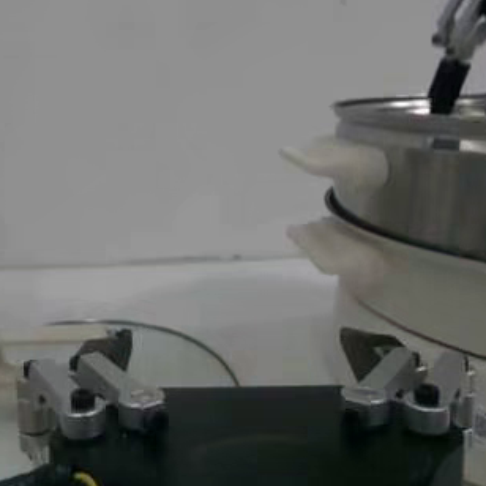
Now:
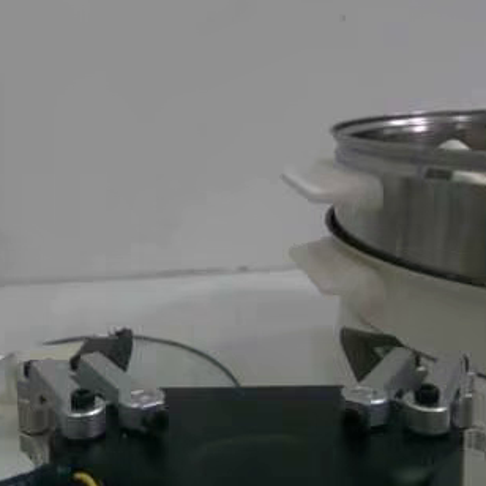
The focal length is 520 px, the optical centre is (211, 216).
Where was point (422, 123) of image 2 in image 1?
[425, 106]
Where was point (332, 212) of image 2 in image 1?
[331, 192]
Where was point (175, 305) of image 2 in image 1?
[166, 292]
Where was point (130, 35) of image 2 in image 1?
[124, 14]
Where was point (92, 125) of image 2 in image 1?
[83, 106]
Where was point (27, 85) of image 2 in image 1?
[17, 64]
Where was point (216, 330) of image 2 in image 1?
[208, 317]
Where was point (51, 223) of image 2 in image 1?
[39, 207]
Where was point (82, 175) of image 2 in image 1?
[73, 158]
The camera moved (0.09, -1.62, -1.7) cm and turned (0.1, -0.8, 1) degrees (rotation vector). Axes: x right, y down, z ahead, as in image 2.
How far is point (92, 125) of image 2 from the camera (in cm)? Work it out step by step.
Match in image 1: (83, 106)
Lens distortion: small
Without the rotation = (83, 106) rotated by (-0.1, 0.8, -1) degrees = (89, 109)
Parallax in y = 109 − 125 = -16 px
Pixels from centre = 109 − 216 = -107 px
Depth = (focal length × move down − pixels from centre × move ahead) / parallax = (520 × (-1.62) − (-107) × (-1.7)) / (-16) = (-842.4 − 181.9) / (-16) = -1024.3 / (-16) = 64.0 cm
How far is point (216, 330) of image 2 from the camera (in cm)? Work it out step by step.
Match in image 1: (208, 317)
Lens distortion: small
Without the rotation = (208, 317) rotated by (-0.1, 0.8, -1) degrees = (217, 318)
Parallax in y = 318 − 330 = -12 px
Pixels from centre = 318 − 216 = 102 px
Depth = (focal length × move down − pixels from centre × move ahead) / parallax = (520 × (-1.62) − 102 × (-1.7)) / (-12) = (-842.4 − (-173.4)) / (-12) = -669 / (-12) = 55.8 cm
